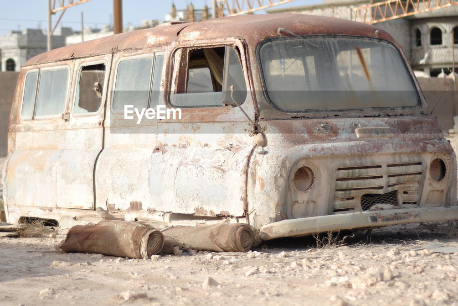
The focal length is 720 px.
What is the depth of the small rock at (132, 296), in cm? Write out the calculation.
Opposite edges: (119, 297), (146, 293)
Actual span ≈ 16.8 cm
Span in the image = √((146 - 119)² + (297 - 293)²) = 27 px
Depth = focal length · actual span / span in the image = 720 · 16.8 / 27 = 448.0 cm
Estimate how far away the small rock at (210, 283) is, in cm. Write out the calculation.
Opposite edges: (202, 286), (218, 283)
Actual span ≈ 10.7 cm
Span in the image = √((218 - 202)² + (286 - 283)²) = 16 px
Depth = focal length · actual span / span in the image = 720 · 10.7 / 16 = 481.5 cm
